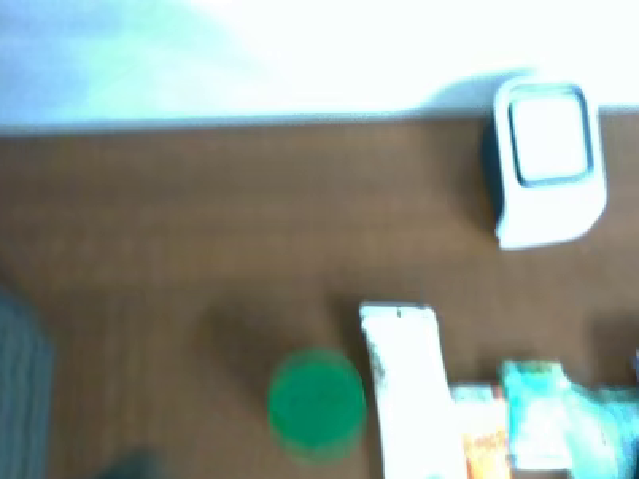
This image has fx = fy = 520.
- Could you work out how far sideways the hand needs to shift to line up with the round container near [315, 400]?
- left: 2.1in
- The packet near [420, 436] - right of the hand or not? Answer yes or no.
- yes
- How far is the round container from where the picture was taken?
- 13.4in
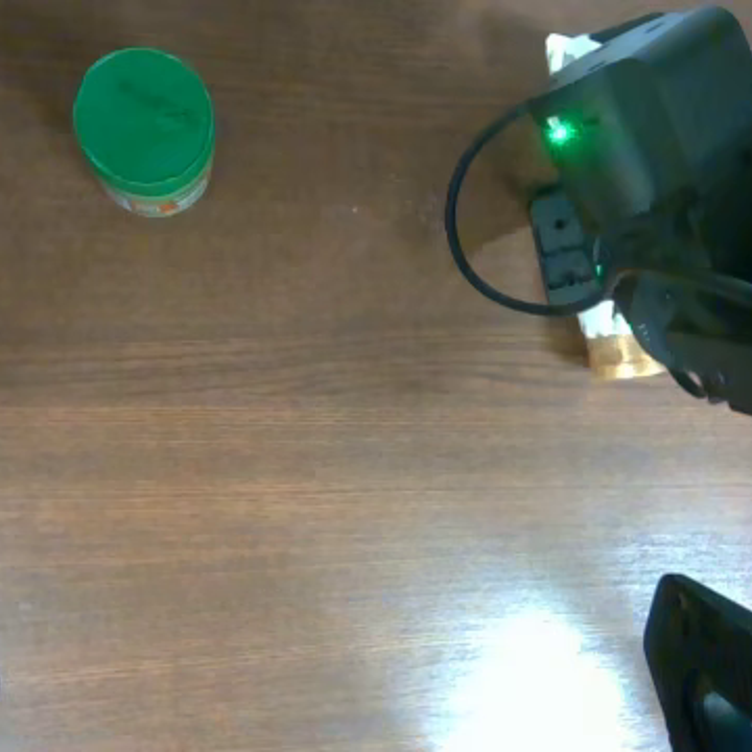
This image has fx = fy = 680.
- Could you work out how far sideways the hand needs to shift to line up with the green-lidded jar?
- left: 3.3in
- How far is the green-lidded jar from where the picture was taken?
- 12.7in
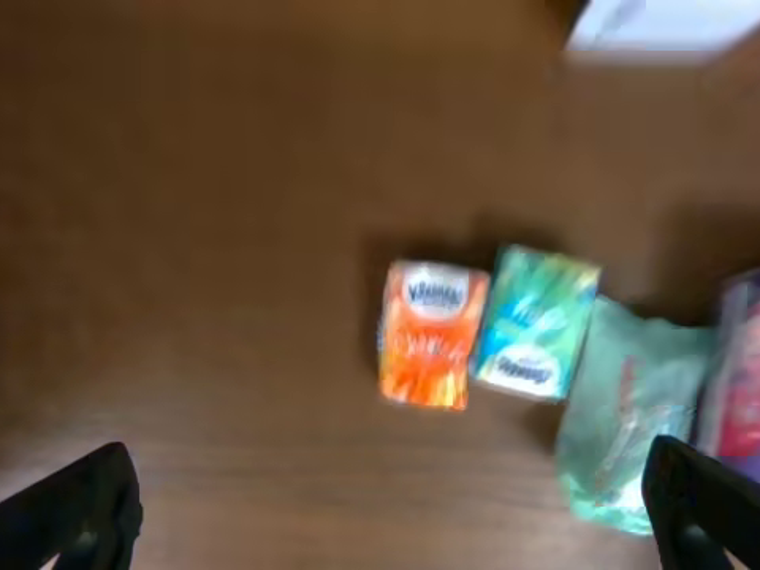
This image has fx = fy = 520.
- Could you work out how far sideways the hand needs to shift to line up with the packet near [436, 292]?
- right: 0.9in
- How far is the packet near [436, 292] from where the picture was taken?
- 10.7in
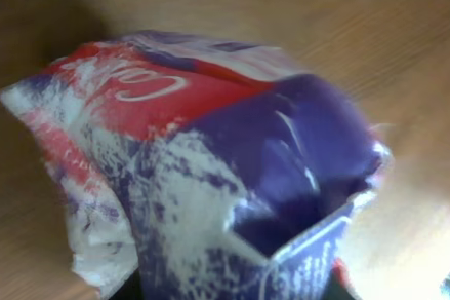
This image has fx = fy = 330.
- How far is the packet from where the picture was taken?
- 2.4in
